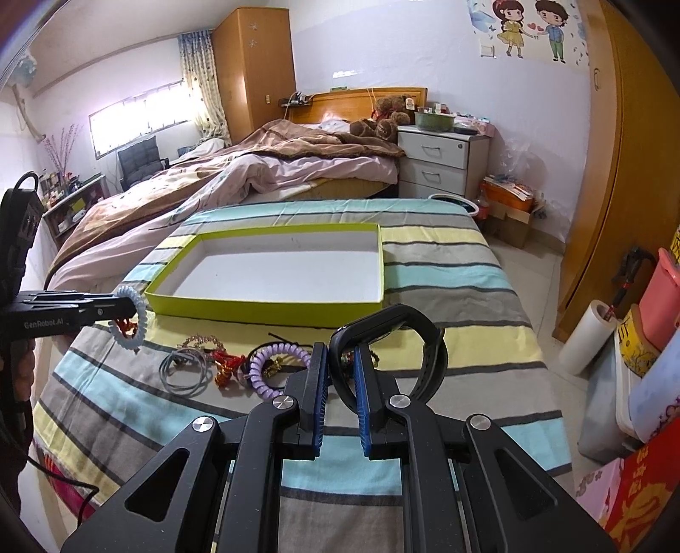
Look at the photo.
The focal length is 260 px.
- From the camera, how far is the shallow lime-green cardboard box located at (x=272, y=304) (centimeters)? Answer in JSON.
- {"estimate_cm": 23.2}
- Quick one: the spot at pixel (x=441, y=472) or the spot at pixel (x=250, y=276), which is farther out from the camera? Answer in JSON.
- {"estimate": "spot at pixel (x=250, y=276)"}
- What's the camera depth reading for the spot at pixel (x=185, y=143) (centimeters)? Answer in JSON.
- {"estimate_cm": 224.0}
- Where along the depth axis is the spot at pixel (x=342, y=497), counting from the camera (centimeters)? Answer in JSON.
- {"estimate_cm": 12.5}
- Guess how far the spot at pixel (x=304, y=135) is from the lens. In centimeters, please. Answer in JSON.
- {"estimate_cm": 160.5}
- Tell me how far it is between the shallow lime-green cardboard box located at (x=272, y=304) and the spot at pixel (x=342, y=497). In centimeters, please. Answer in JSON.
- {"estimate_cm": 17.0}
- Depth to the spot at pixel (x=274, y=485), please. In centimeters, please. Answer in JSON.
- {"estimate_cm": 4.5}
